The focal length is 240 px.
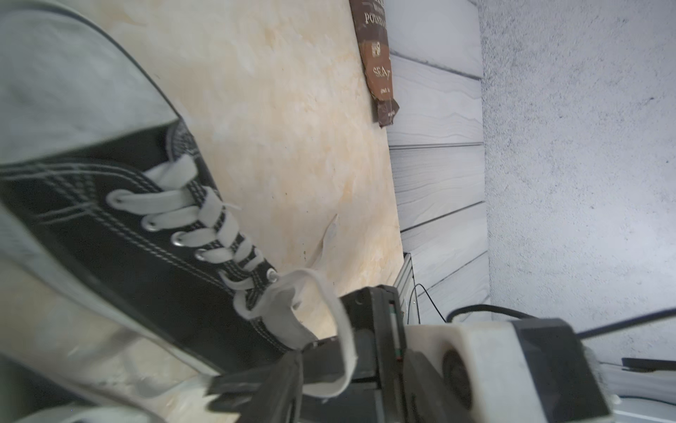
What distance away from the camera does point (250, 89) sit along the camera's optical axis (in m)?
0.221

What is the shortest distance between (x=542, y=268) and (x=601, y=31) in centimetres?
45.5

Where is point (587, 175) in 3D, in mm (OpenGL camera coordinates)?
(498, 95, -488)

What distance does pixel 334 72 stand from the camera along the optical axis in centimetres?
36.0

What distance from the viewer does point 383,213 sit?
0.543 metres

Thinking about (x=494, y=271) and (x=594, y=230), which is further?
(x=494, y=271)

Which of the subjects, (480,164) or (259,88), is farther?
(480,164)

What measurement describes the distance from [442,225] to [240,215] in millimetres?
560

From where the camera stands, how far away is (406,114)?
0.577 meters

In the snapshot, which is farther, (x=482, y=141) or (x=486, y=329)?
(x=482, y=141)

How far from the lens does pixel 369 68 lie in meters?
0.441

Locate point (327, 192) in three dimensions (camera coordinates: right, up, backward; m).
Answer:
(-0.025, 0.040, -0.330)

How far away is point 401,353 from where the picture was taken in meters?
0.134

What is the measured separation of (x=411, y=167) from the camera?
0.616 meters

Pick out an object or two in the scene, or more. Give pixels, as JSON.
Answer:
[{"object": "white lace", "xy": [340, 329]}]

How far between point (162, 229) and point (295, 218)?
14.7cm

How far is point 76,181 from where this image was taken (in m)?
0.101

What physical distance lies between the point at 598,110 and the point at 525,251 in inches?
11.84
